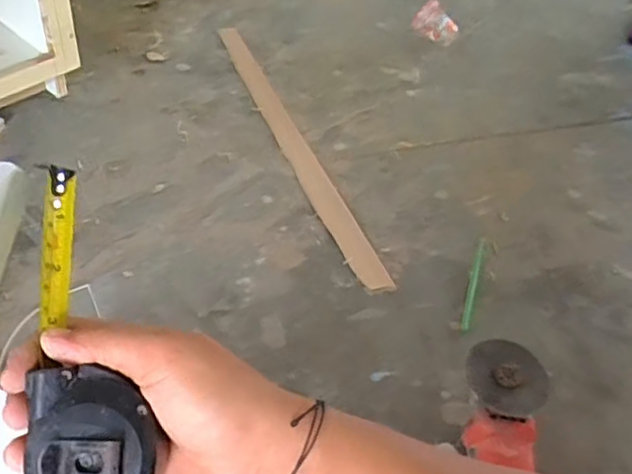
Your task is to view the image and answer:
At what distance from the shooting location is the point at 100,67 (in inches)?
45.12

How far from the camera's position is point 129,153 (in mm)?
1009

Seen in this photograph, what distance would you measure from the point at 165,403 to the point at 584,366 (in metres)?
0.67

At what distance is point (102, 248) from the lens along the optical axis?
867mm

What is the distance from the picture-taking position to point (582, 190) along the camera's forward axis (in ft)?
3.54

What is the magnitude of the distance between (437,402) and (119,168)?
58.8 centimetres

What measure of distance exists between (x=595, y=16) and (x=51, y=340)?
61.65 inches

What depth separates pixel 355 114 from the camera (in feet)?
3.69

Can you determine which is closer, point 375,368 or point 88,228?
point 375,368

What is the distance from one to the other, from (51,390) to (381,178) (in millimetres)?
780

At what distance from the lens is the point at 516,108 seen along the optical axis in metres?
1.27

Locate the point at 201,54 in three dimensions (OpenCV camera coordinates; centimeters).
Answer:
(-21.6, -34.5, 119.9)

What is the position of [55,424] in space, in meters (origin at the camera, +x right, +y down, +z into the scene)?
(-0.110, 0.080, 0.267)

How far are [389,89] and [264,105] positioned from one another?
24.3 centimetres

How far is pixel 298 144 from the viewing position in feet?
3.48

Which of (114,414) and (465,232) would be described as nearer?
(114,414)

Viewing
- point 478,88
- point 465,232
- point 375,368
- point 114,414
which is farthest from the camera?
point 478,88

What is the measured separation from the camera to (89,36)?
47.07 inches

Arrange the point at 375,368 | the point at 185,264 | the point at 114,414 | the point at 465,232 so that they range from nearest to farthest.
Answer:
the point at 114,414, the point at 375,368, the point at 185,264, the point at 465,232

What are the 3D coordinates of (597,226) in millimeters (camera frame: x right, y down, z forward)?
(429, -17, 1001)

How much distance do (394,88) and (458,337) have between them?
562mm

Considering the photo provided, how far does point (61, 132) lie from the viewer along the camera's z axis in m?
1.01

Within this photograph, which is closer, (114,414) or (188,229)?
(114,414)
